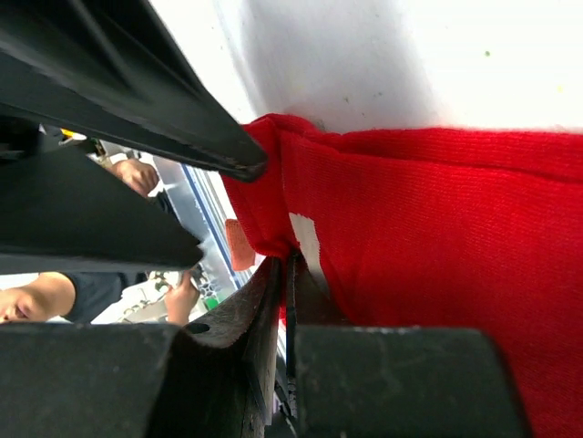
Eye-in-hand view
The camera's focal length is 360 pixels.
- the point at column 291, row 119 distance to camera (centimetres): 12
- the point at column 352, row 130 distance to camera (centimetres): 10
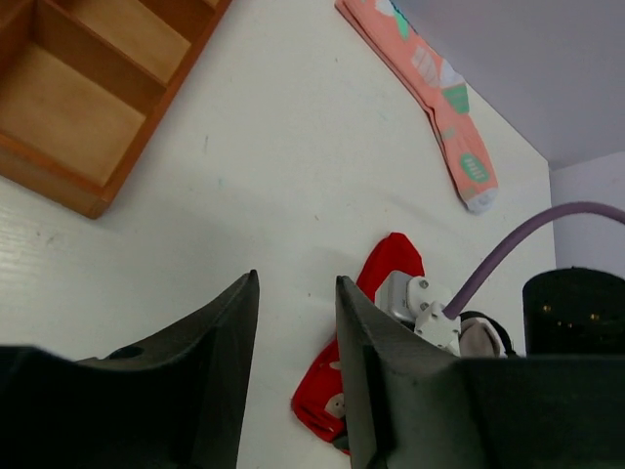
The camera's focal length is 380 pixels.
- the point at column 437, row 46 distance to camera (centimetres): 57
- the point at column 146, row 201 distance to camera (centimetres): 28
